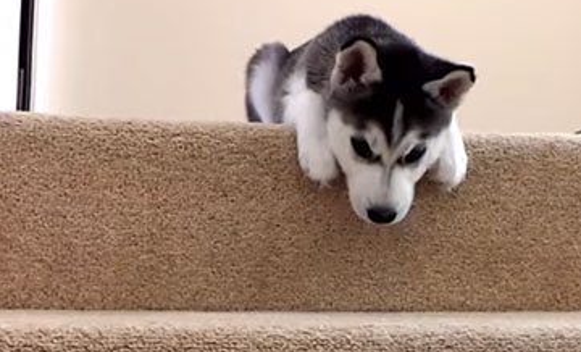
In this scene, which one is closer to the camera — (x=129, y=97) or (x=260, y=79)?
(x=260, y=79)

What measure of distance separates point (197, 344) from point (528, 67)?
245 cm

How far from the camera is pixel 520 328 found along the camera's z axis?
1056 millimetres

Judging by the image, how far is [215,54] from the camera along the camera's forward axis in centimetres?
319

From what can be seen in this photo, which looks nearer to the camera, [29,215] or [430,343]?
[430,343]

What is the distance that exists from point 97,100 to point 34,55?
0.79 ft

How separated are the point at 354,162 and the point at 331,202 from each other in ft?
0.23

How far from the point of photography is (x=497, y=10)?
3.22 m

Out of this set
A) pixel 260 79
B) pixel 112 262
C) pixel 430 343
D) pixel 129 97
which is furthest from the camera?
pixel 129 97

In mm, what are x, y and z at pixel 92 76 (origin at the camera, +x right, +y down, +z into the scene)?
(-654, -328, 3197)

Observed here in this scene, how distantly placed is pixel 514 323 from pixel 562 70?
90.0 inches

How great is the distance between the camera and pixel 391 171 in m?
1.29

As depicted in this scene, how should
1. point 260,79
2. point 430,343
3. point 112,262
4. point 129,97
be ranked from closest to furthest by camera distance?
point 430,343, point 112,262, point 260,79, point 129,97

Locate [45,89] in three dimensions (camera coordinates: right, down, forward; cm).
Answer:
(-80, -28, 318)

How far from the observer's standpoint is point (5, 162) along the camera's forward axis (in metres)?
1.31

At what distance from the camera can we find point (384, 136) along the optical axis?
1.31 meters

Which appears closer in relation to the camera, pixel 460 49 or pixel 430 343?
pixel 430 343

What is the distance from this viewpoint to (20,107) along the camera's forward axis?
10.4 feet

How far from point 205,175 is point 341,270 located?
233 mm

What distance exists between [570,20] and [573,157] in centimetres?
197

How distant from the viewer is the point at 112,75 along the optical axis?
319 centimetres

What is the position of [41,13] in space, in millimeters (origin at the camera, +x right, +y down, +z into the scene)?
(-809, -526, 3158)

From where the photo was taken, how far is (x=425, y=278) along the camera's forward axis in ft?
4.34
